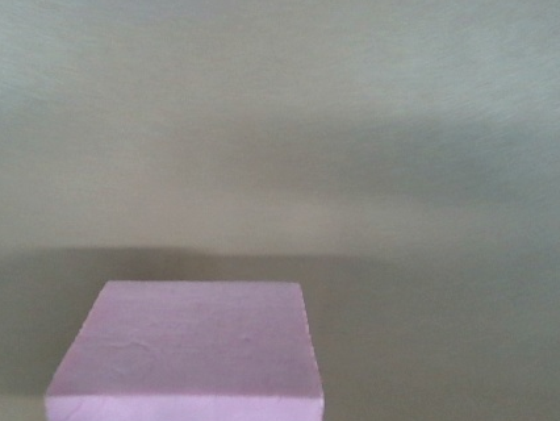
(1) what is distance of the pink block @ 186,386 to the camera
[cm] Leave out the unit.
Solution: 11.0
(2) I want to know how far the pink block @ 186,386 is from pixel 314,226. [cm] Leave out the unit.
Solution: 12.4
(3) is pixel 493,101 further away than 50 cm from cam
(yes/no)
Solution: No
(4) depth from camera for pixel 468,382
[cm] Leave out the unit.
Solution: 25.3
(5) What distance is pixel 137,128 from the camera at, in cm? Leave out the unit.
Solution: 20.4
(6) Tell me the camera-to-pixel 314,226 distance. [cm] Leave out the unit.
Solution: 22.4
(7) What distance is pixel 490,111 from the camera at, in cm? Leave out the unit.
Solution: 22.5
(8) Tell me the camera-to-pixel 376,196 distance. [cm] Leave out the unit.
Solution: 22.6
